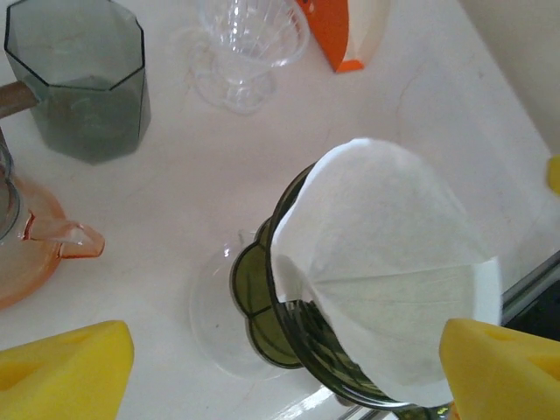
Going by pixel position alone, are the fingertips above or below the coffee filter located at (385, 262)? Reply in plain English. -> The fingertips appear below the coffee filter located at (385, 262) in the image.
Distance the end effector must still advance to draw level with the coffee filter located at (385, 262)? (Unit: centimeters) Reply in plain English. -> For the fingertips to be even with the coffee filter located at (385, 262), the arm must advance 6.1 centimeters.
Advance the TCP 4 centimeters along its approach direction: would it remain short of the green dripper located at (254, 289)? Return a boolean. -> True
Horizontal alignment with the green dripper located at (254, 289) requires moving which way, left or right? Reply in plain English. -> With the gripper as reference, the green dripper located at (254, 289) sits to the left.
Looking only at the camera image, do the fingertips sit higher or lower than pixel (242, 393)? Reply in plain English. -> The fingertips are higher in the camera image.
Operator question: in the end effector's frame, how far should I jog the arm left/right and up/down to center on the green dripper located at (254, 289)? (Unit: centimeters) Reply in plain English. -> To center the green dripper located at (254, 289) on the tool axis, the gripper moves 1.7 centimeters left and 5.2 centimeters down.
